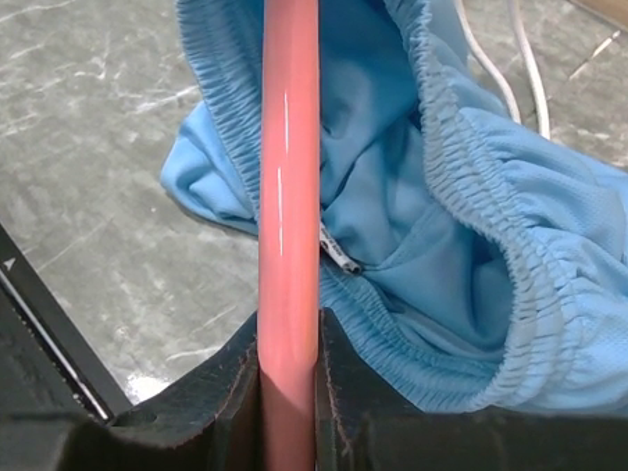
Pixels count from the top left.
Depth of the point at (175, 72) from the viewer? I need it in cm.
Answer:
39.5 cm.
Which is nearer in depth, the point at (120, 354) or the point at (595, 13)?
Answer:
The point at (120, 354).
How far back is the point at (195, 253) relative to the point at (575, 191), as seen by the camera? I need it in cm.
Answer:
9.6 cm.
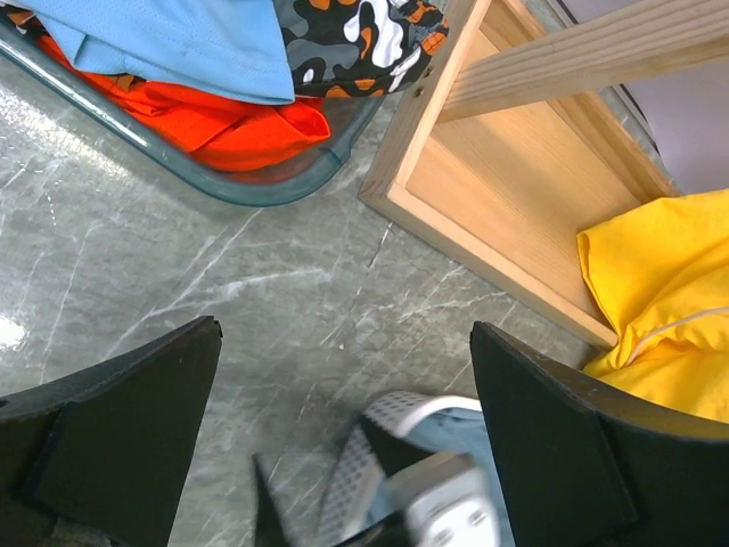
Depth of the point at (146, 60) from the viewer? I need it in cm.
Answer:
23.3 cm.
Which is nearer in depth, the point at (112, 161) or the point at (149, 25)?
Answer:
The point at (149, 25).
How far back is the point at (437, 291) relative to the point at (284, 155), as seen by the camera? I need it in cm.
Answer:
17.4 cm.
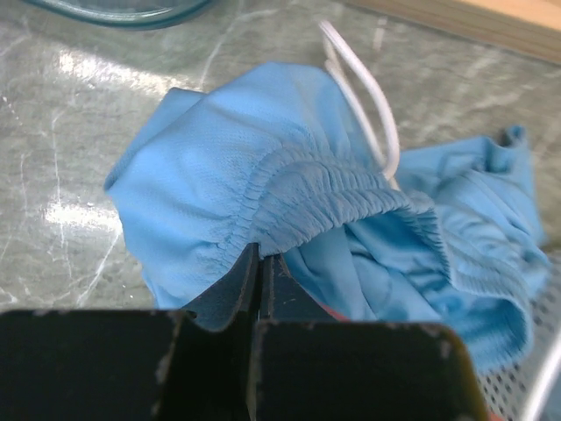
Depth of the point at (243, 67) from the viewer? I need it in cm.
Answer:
25.6 cm.
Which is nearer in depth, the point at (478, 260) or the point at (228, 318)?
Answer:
The point at (228, 318).
